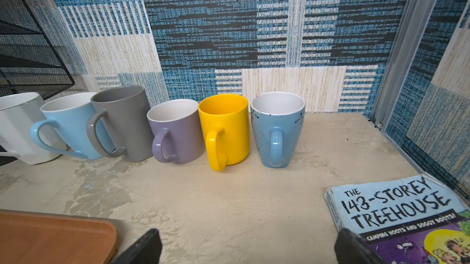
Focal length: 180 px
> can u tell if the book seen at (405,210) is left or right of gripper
The book seen at (405,210)? right.
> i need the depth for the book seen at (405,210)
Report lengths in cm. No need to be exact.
Approximately 20 centimetres.
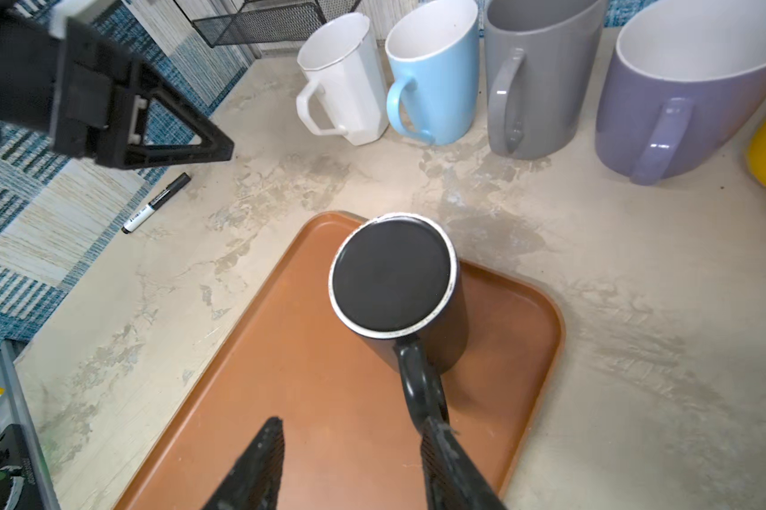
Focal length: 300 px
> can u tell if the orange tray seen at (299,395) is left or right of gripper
The orange tray seen at (299,395)? left.
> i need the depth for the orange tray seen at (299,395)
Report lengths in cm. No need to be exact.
Approximately 27 centimetres.
